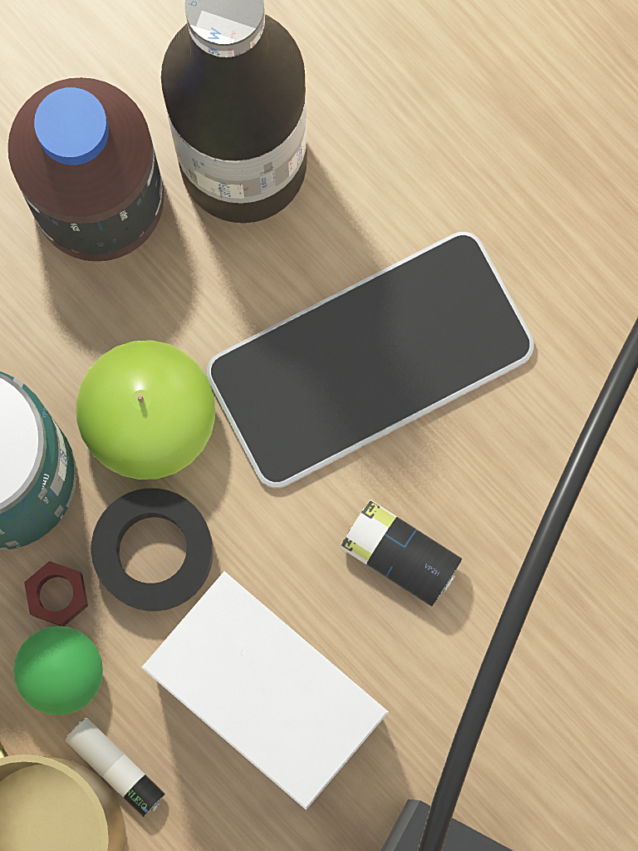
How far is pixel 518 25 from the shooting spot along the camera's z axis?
3.823 feet

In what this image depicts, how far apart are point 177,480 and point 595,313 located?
21.0 cm

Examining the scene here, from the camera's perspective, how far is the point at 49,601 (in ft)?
3.691

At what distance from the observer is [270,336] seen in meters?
1.135

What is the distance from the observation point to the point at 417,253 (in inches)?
44.95

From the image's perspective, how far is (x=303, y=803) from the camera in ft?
3.347

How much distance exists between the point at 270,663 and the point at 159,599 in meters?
0.096

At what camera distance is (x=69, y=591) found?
1126 mm

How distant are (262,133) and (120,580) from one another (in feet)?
0.732

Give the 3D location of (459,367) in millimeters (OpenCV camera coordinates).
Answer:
(65, -27, 1133)

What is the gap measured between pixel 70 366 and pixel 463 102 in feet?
0.733

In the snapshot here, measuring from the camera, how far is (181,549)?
1129 mm

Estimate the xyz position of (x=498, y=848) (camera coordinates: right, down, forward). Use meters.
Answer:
(0.071, 0.167, 0.968)

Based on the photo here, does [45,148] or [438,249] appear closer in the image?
[45,148]

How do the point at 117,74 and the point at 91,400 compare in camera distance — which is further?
the point at 117,74

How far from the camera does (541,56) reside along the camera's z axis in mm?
1163

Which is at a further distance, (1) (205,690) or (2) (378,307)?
(2) (378,307)
